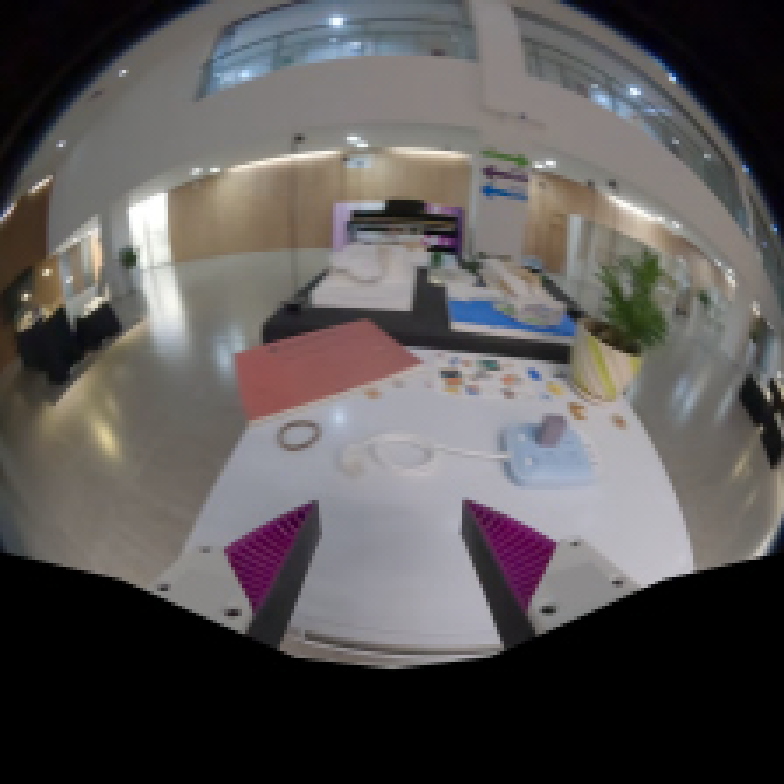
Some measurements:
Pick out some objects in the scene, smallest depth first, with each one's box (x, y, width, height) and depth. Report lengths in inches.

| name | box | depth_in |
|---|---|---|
| light blue power strip | [500, 424, 98, 62] | 16.3 |
| potted green plant | [570, 248, 98, 154] | 19.5 |
| small colorful sticker | [570, 402, 18, 18] | 22.6 |
| red folder | [234, 318, 186, 106] | 24.8 |
| blue folder | [448, 301, 130, 35] | 37.2 |

